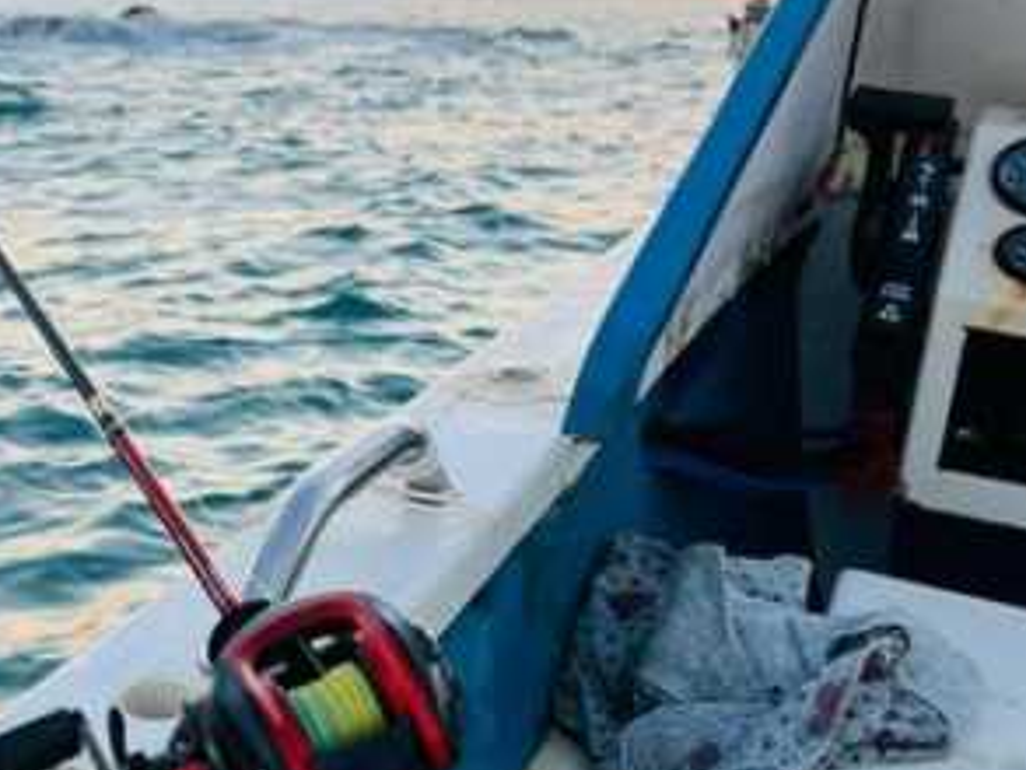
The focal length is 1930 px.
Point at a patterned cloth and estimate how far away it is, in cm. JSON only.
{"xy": [744, 687], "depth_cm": 145.4}
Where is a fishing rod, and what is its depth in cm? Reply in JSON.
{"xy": [267, 747], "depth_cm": 76.8}
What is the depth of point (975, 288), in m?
1.979
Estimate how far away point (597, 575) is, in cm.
163.2
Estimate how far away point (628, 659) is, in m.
1.551
